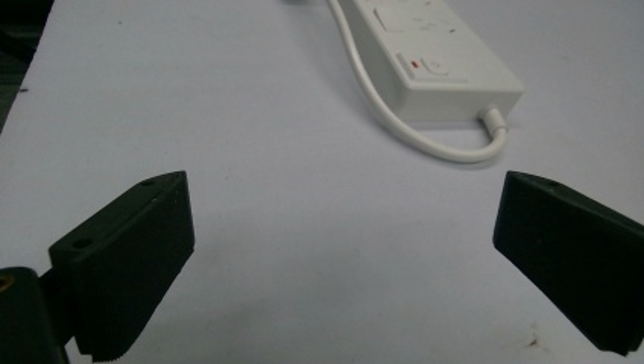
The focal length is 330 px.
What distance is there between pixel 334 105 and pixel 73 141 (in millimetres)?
136

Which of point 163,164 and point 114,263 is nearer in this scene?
point 114,263

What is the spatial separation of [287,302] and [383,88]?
0.474 feet

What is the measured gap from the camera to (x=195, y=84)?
0.629 feet

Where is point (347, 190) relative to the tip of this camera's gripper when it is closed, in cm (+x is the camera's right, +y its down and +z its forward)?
(0.2, 0.2, 5.0)

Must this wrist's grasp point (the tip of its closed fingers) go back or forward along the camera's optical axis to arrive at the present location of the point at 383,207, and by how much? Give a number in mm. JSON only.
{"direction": "forward", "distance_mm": 47}

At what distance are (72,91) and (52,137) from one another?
0.03 metres

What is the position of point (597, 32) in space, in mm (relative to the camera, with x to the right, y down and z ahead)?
(305, -166, 363)

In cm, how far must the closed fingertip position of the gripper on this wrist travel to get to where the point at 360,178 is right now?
5.8

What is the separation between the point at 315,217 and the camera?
0.488ft

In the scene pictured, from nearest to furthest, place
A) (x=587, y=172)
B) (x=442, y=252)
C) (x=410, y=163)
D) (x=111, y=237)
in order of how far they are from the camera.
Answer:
(x=111, y=237) → (x=442, y=252) → (x=410, y=163) → (x=587, y=172)

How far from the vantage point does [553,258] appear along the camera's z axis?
3.00 inches

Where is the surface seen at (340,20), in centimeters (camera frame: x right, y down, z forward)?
(1.2, -10.6, 21.4)

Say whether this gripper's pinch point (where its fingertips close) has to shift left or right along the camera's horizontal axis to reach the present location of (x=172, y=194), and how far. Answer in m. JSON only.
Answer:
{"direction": "left", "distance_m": 0.047}

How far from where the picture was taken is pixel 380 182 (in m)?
0.17

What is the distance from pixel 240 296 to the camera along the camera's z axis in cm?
12.2

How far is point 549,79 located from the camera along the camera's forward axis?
27.2cm

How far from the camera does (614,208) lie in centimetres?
18.6

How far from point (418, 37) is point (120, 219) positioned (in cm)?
21.9

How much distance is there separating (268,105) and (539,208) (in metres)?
0.15

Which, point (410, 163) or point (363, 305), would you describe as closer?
point (363, 305)

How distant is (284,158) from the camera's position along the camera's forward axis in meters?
0.17

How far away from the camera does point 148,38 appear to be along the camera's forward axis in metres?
0.21

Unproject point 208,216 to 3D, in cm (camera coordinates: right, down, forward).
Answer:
(-4.8, 1.4, 14.0)

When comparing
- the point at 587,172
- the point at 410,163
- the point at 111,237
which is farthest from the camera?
the point at 587,172

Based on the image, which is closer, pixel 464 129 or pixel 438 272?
pixel 438 272

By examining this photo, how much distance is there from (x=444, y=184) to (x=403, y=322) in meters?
0.08
